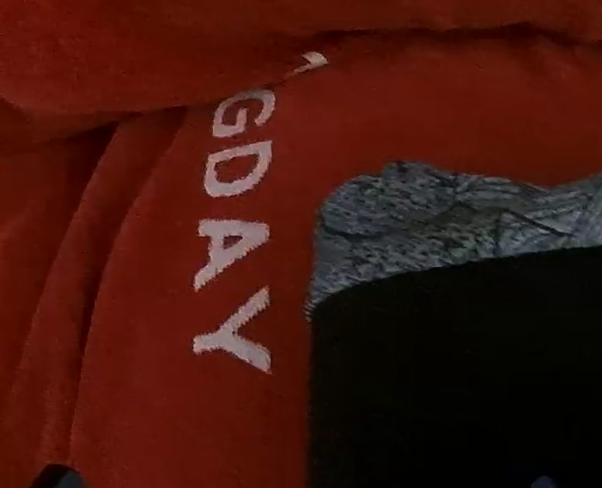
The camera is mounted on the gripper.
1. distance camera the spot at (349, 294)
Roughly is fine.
Somewhere near 15 centimeters.
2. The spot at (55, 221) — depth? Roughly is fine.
26 centimeters, roughly.
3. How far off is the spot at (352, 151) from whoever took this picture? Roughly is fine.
I'd say 23 centimeters.
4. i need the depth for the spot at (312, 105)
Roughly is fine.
Its depth is about 25 centimeters.
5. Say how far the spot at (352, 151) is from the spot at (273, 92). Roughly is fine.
I get 6 centimeters.
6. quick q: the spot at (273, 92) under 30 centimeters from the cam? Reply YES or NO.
YES.
